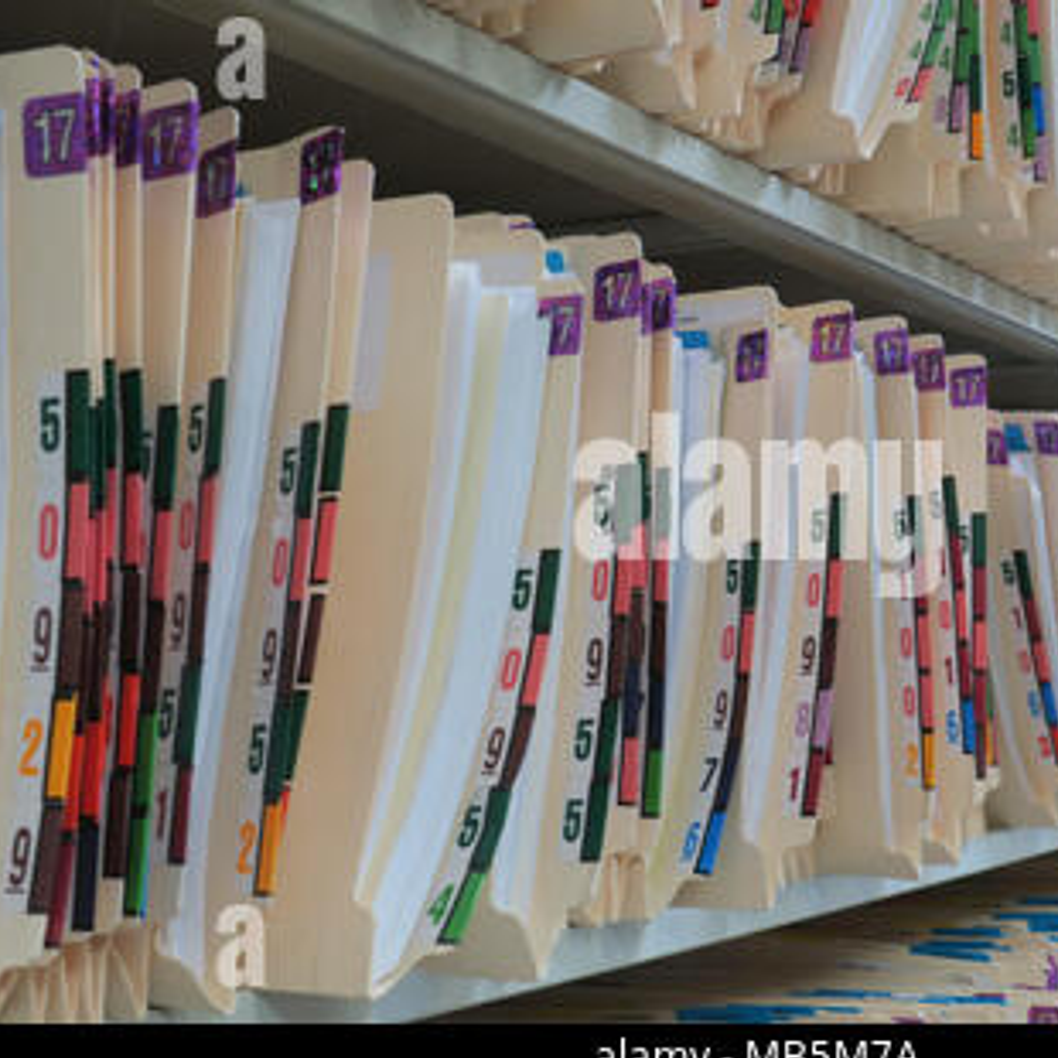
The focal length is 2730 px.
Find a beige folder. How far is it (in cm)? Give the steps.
Position in the image: (878, 639)
Edge pixels: (871, 871), (892, 319)
Size in pixels = sqrt((892 - 871)**2 + (871 - 319)**2) = 552 px
Real size ~ 24.0 cm
Distance = focal length * real size / size in pixels = 2730 * 24.0 / 552 = 118.7 cm
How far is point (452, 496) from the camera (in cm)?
93.8
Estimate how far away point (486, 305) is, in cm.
95.5
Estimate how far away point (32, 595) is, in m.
0.83
